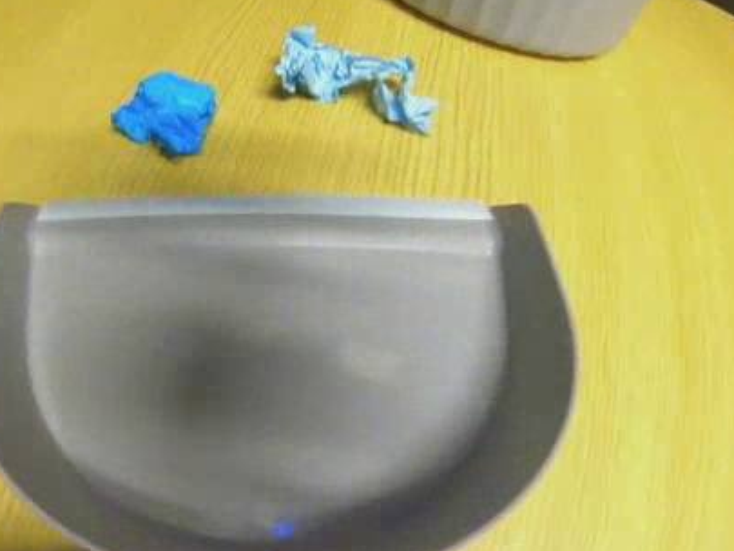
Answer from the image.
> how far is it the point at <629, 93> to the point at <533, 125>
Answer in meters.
Roughly 0.100 m
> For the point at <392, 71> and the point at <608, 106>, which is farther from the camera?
The point at <608, 106>
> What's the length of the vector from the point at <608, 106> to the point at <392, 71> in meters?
Roughly 0.142 m
